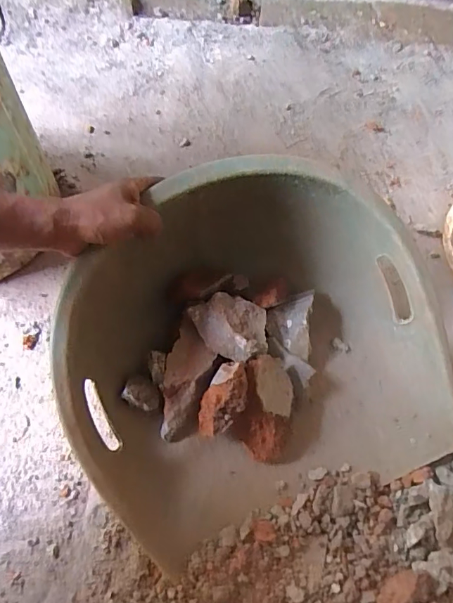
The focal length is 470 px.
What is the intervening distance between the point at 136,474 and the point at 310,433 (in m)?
0.208

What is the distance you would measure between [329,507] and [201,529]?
5.62 inches

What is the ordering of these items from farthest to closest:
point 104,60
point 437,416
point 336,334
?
point 104,60 → point 336,334 → point 437,416

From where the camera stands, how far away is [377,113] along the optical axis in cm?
82.1

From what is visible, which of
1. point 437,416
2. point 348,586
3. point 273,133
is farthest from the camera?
point 273,133

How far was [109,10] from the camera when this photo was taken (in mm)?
870

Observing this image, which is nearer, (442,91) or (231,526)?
(231,526)

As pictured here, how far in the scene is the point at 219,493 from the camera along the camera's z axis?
1.703ft

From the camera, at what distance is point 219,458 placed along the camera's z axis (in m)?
0.538

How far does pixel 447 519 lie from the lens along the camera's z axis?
1.604 feet

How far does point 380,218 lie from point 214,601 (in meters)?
0.447

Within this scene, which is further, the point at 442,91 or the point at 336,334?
the point at 442,91

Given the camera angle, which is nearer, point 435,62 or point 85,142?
point 85,142

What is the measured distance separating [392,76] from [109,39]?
515 millimetres

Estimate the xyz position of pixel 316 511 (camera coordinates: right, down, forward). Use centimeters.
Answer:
(10.0, 23.3, 50.4)

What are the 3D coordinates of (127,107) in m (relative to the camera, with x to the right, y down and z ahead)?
(-0.163, -0.321, 0.789)

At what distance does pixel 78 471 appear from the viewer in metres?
0.541

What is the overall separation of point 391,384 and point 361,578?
0.220 m

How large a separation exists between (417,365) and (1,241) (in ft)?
1.556

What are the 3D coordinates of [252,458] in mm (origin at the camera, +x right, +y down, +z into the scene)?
(31, 184, 538)

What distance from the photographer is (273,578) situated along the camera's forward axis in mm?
466

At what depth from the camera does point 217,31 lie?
2.838ft

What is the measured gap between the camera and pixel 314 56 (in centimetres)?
86.8
